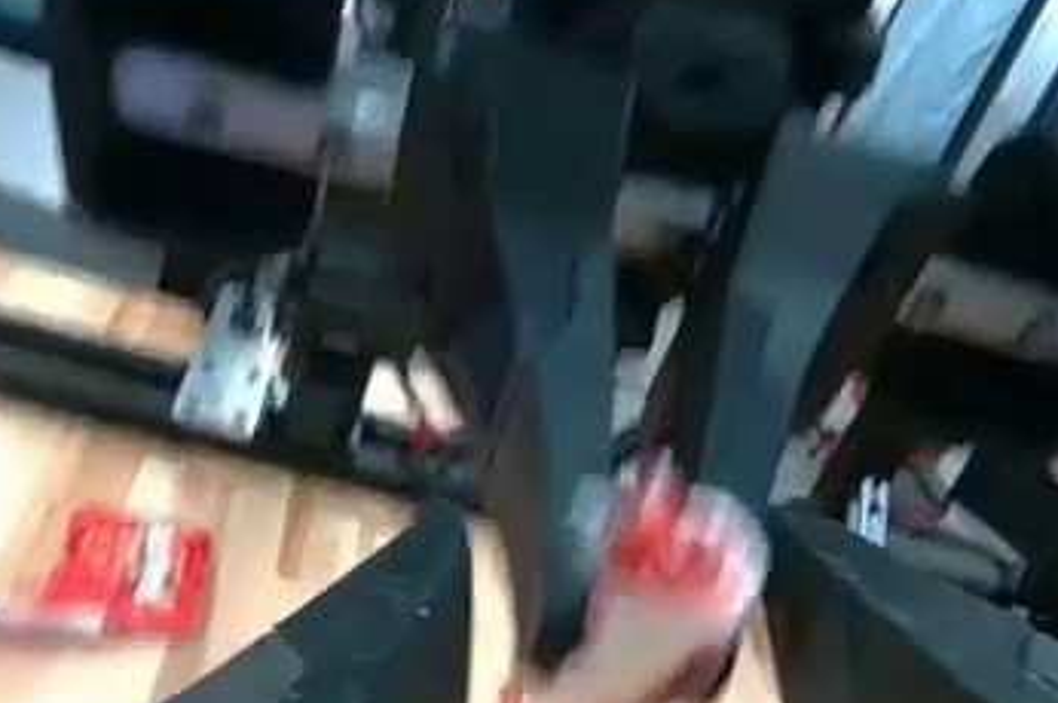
> The red packet at pixel (133, 573) width? Report lengths in inches. Just the number.
2.7
